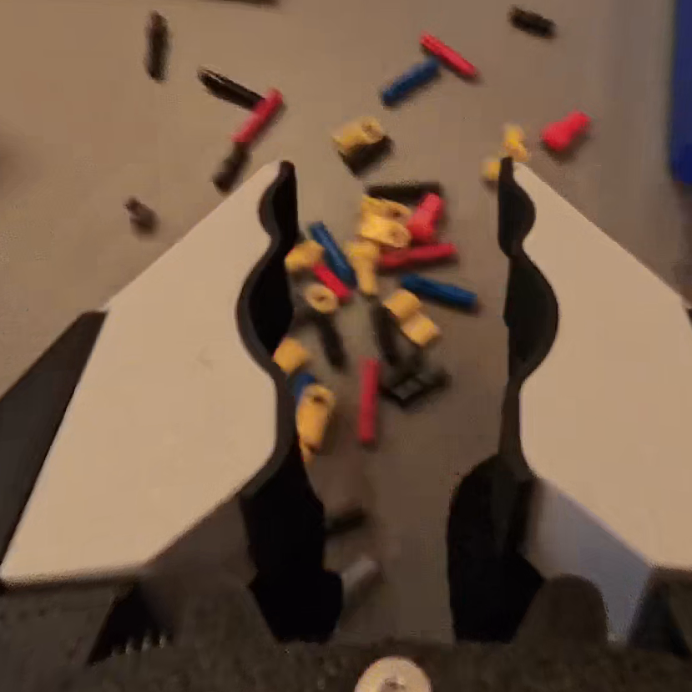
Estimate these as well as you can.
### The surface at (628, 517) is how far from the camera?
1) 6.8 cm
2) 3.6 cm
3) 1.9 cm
1

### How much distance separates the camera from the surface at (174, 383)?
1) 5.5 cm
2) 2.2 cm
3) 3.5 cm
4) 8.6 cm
4

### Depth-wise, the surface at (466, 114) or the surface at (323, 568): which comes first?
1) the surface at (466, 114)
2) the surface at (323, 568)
2

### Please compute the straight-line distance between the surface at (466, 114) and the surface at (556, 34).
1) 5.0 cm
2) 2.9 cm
1

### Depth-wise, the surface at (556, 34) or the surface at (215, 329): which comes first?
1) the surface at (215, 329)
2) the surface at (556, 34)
1

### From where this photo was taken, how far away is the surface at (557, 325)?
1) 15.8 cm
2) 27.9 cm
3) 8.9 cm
3

